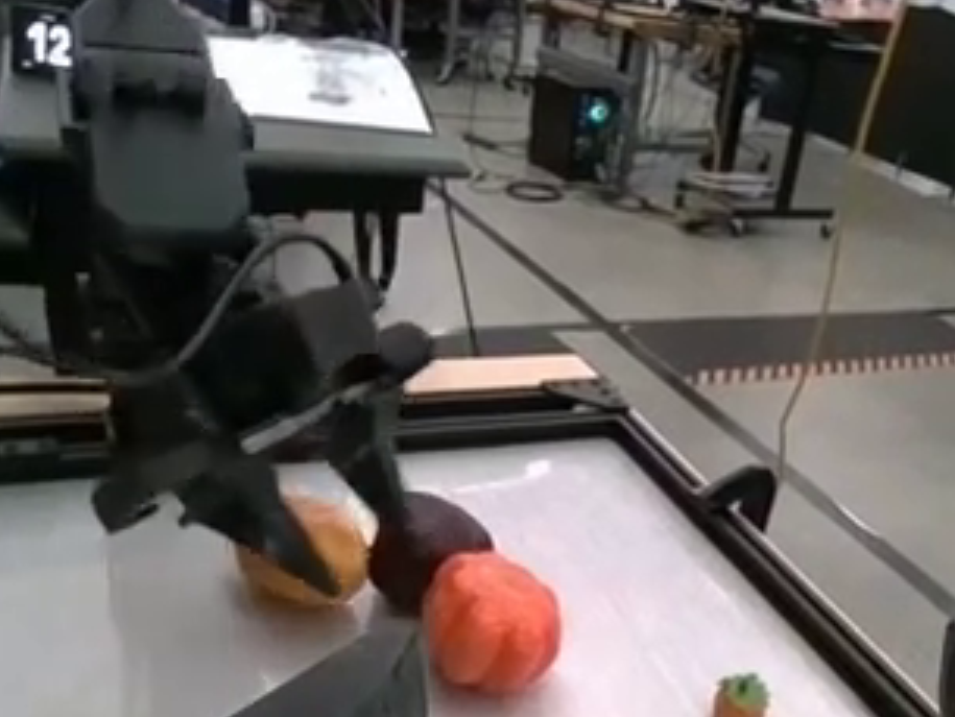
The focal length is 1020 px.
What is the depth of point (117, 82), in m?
0.408
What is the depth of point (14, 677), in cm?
53.8
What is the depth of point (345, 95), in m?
1.278
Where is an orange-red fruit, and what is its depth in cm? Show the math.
Pixel: (493, 605)
Opposite edges: (491, 555), (491, 693)
Size in the image = 693 - 555 = 138 px
Physical size ~ 7.8 cm
Distance from the camera = focal length * physical size / size in the image = 1020 * 7.8 / 138 = 57.7 cm
